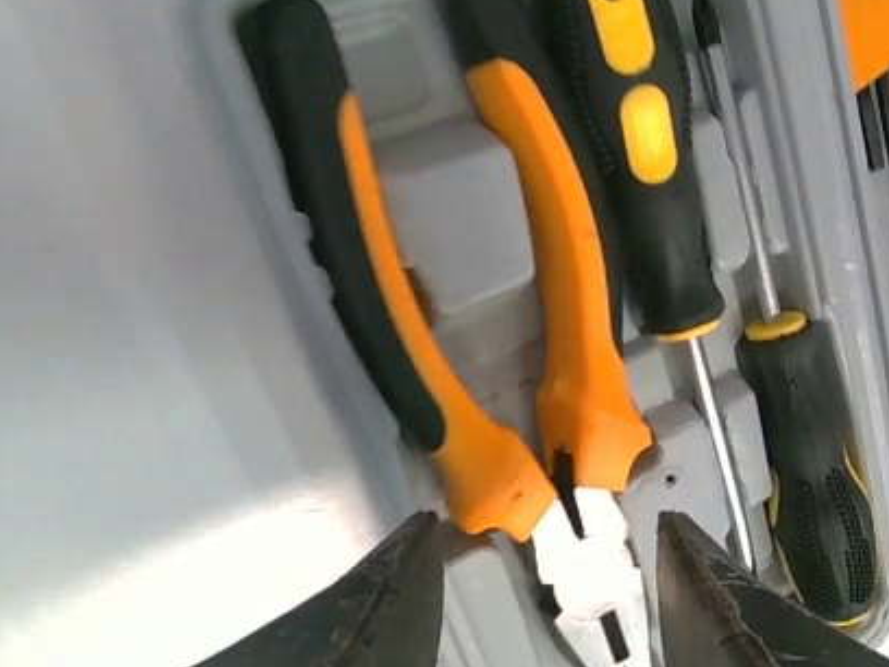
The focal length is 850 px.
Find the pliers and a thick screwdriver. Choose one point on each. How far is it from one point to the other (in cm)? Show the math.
Pliers: pixel (556, 508), depth ~ 18.0 cm
Thick screwdriver: pixel (818, 513), depth ~ 21.0 cm
Difference in the image plane ~ 6.5 cm
Depth difference = 21.0 - 18.0 = 3.0 cm
Straight-line distance = sqrt(difference in the image plane**2 + depth difference**2) = sqrt(6.5**2 + 3.0**2) = 7.2 cm
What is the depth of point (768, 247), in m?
0.199
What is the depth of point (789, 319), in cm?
20.2
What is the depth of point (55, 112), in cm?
14.3
